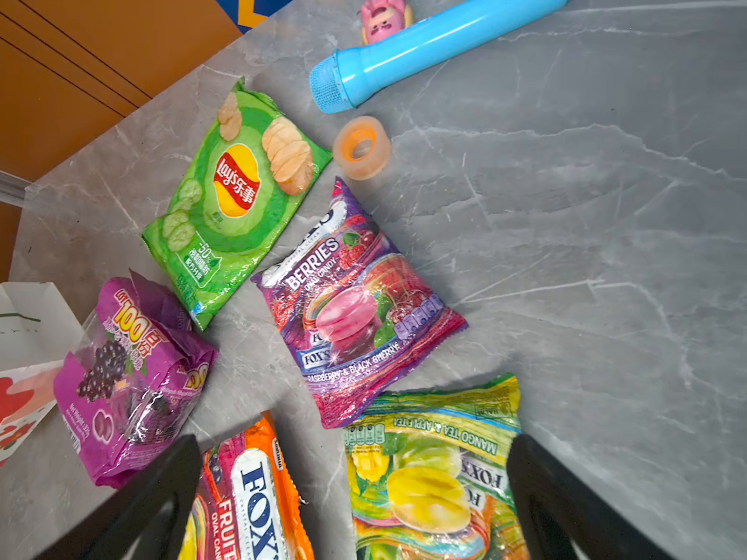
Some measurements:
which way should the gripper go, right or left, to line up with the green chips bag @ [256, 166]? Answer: left
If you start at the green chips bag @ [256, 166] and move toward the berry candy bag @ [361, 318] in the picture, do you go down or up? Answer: down
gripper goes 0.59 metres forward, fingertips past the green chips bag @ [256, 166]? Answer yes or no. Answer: yes
